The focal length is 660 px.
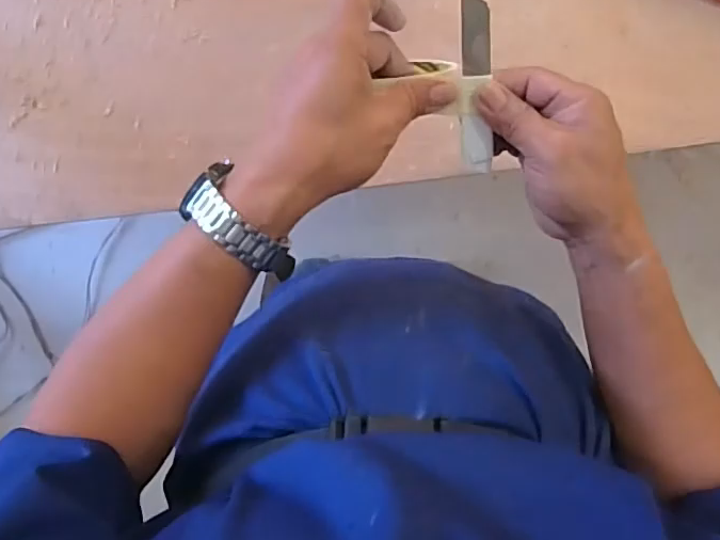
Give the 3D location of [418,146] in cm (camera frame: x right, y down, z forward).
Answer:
(5.4, -11.5, 60.5)

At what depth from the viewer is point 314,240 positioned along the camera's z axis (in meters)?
1.396

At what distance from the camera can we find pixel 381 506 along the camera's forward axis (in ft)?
0.812

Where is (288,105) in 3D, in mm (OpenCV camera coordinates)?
(-39, -86, 341)

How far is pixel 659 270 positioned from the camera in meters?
0.369

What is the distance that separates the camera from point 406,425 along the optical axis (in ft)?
1.024

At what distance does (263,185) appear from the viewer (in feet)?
1.111

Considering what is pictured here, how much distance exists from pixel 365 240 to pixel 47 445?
1.135m

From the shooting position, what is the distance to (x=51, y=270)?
1354 millimetres

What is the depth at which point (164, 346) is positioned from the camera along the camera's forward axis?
33.4 cm

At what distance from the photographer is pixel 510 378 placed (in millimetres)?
345

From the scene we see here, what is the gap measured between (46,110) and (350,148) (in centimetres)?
40.3

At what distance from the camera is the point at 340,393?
1.076ft

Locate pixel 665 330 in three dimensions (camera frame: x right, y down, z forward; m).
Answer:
(0.182, 0.042, 0.366)
